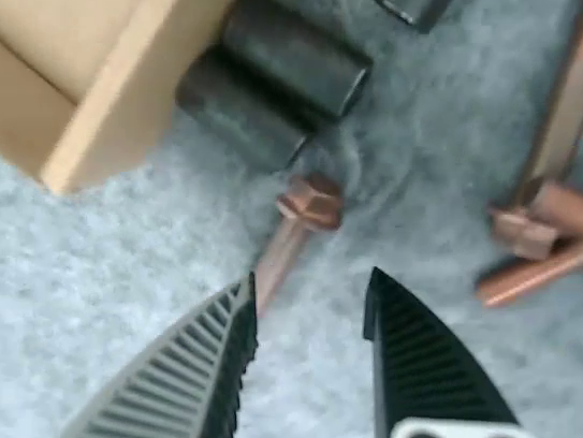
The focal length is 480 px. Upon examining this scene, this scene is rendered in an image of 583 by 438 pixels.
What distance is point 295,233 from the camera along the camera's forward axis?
148 millimetres

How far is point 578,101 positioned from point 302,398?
0.120m

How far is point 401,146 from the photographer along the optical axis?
13.7 cm

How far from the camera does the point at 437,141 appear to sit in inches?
5.25

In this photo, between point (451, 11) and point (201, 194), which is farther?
point (201, 194)

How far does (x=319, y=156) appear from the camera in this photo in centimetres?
14.5

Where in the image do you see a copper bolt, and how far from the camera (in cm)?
(308, 203), 13.8 cm

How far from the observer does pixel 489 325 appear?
0.143 metres

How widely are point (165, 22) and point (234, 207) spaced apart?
62 mm

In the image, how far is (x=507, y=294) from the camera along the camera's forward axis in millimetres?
133

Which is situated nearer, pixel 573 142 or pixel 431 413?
pixel 431 413

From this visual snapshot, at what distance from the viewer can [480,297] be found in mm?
139

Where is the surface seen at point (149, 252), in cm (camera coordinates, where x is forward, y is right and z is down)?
(16.5, -4.8, 1.1)

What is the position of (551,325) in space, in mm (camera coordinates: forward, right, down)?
(139, 76, 31)

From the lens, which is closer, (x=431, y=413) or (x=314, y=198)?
(x=431, y=413)

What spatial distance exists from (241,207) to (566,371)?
11.1cm

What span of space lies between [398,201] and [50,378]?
152 millimetres

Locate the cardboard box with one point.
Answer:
(95,72)

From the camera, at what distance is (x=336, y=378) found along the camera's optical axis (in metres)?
0.157
